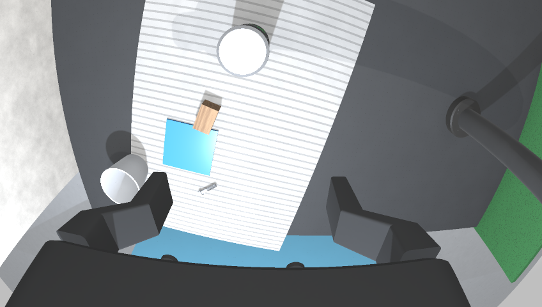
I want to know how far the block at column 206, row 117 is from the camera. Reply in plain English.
Approximately 45.0 cm.
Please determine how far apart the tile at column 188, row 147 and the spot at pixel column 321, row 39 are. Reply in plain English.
Estimated: 31.3 cm.
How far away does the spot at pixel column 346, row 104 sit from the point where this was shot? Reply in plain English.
Roughly 47.0 cm.
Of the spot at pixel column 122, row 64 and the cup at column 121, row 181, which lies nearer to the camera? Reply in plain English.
The spot at pixel column 122, row 64, by the look of it.
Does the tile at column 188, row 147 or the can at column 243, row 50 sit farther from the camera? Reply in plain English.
That would be the tile.
